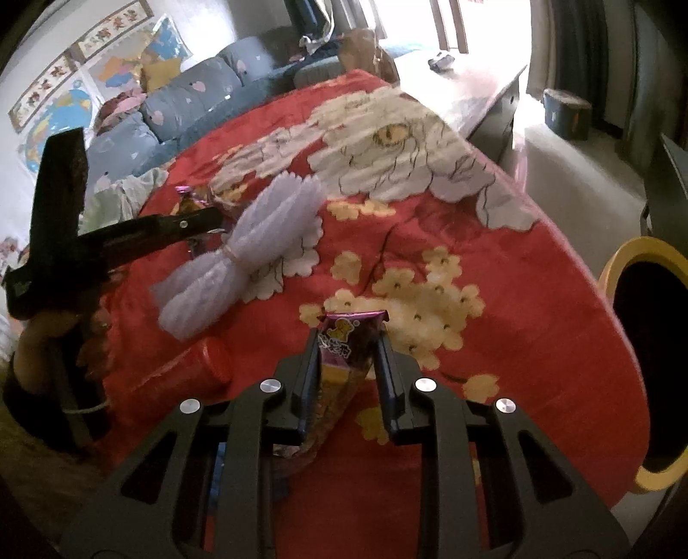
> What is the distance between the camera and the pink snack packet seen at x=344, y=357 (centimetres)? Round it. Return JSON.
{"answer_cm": 10}
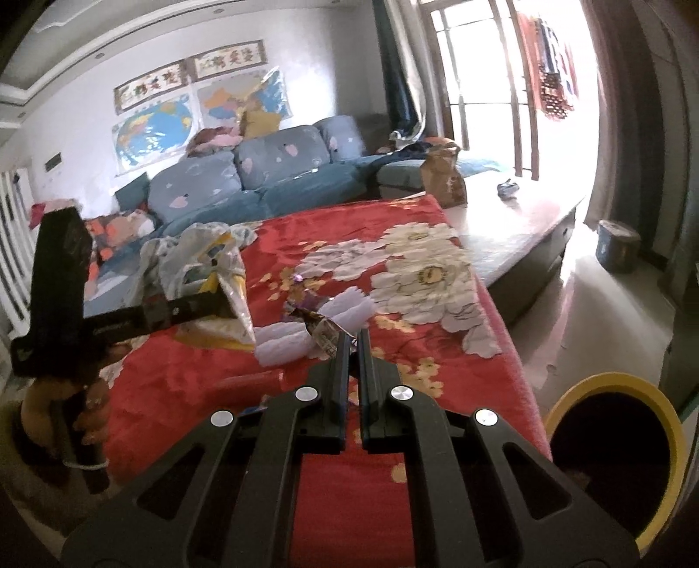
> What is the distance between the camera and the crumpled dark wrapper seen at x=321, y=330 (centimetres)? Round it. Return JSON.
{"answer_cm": 16}
